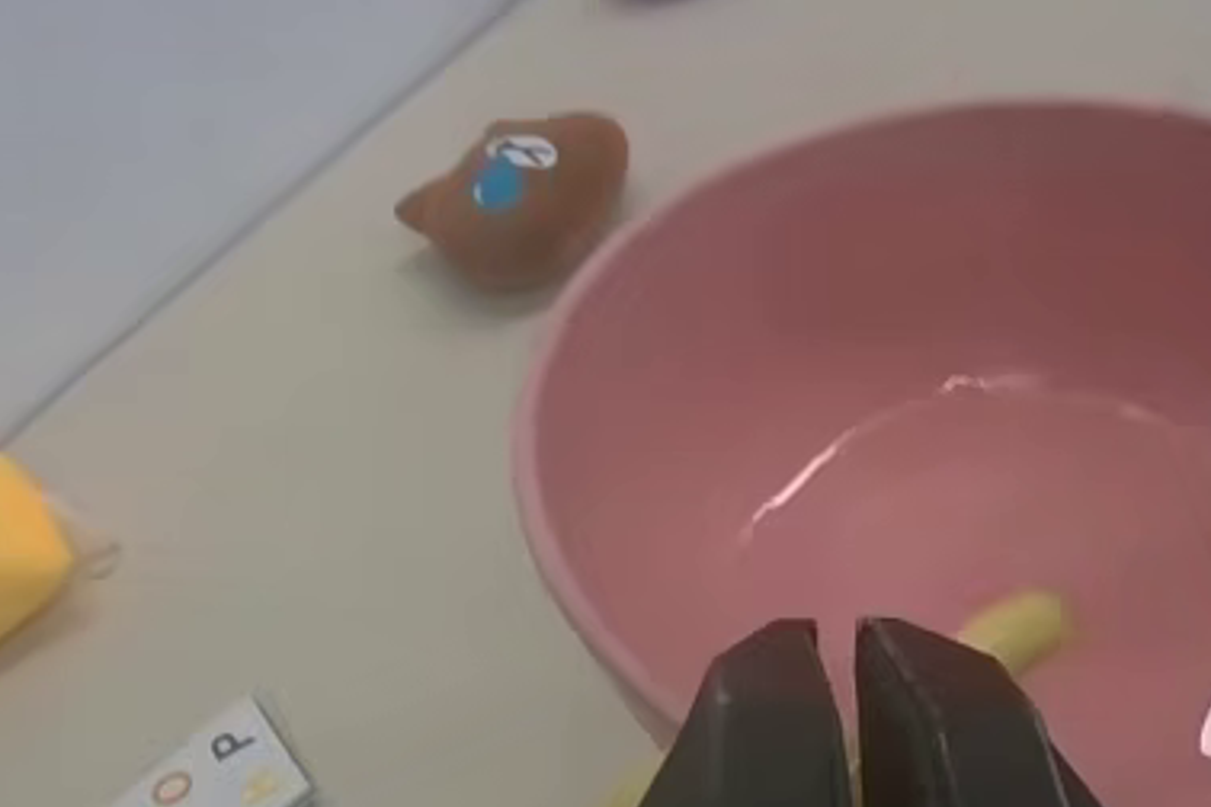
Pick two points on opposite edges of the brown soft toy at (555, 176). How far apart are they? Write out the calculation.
Physical span ≈ 9.3 cm
Opposite edges: (453, 261), (616, 126)
Span in pixels = sqrt((616 - 453)^2 + (261 - 126)^2) = 212 px
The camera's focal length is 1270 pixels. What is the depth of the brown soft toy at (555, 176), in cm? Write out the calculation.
Distance from the camera = focal length * physical span / span in pixels = 1270 * 9.3 / 212 = 55.7 cm
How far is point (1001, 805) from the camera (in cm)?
6.9
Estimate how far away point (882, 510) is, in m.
0.204
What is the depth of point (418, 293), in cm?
56.9
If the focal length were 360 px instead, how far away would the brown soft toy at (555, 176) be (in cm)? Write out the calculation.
Distance from the camera = focal length * physical span / span in pixels = 360 * 9.3 / 212 = 15.8 cm
